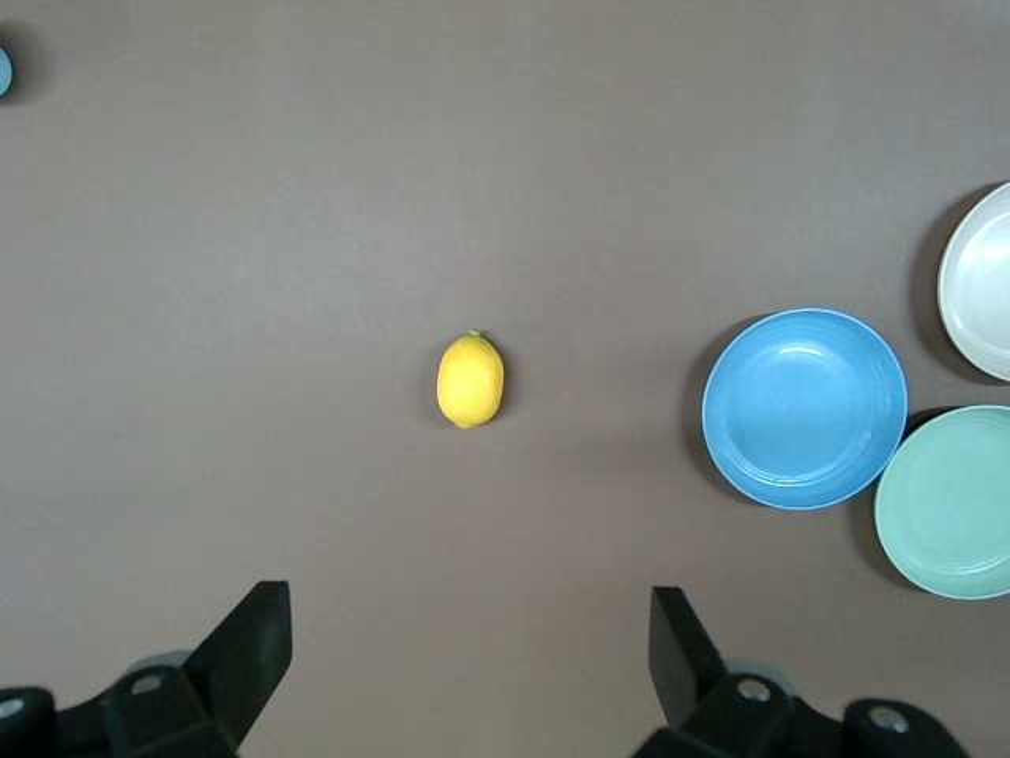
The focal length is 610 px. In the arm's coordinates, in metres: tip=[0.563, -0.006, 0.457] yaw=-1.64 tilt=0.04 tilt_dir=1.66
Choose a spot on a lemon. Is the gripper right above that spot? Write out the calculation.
Lemon: pixel (471, 371)
Where the gripper would land: (516, 404)
Offset right in the picture ≈ -0.039 m
Offset up in the picture ≈ 0.038 m
Picture right, in the arm's axes = (cos(yaw), sin(yaw)) = (cos(-1.64), sin(-1.64)) = (-0.069, -0.998)
Picture up, in the arm's axes = (-sin(yaw), cos(yaw)) = (0.998, -0.069)
Move = offset right × picture right + offset up × picture up = -0.039 × (-0.069, -0.998) + 0.038 × (0.998, -0.069) = (0.041, 0.036) m
Target = tip + move = (0.563, -0.006) + (0.041, 0.036) = (0.604, 0.030) m
Distance to move = √(0.041² + 0.036²) = 0.055 m
Lined up (within 0.02 m)? 0.055 ≥ 0.02, so no
